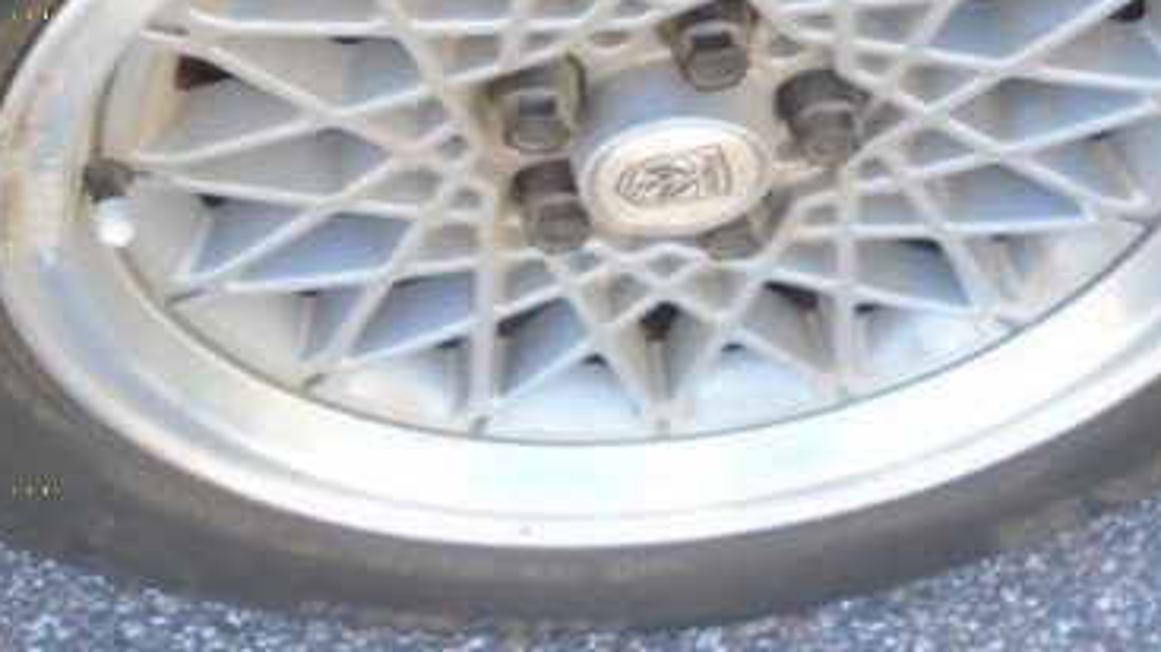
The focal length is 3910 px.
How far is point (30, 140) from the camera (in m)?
1.152
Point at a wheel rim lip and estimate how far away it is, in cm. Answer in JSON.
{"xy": [760, 460], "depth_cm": 132.2}
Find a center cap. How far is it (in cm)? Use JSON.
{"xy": [675, 178], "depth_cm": 123.2}
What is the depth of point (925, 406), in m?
1.317
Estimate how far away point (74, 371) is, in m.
1.227
